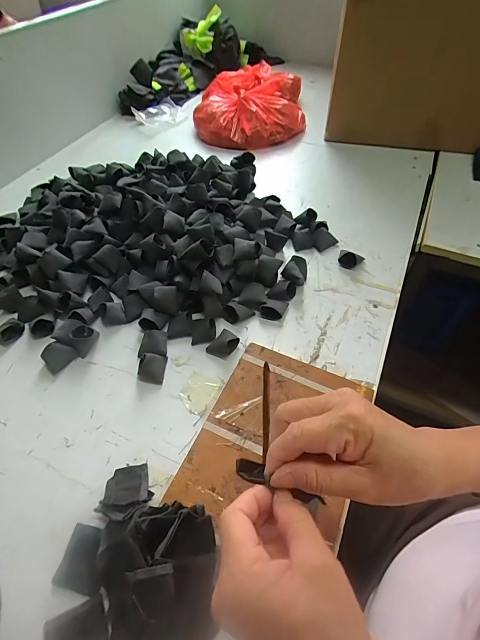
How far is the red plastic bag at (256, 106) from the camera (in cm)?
90.2
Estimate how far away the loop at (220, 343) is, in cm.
49.9
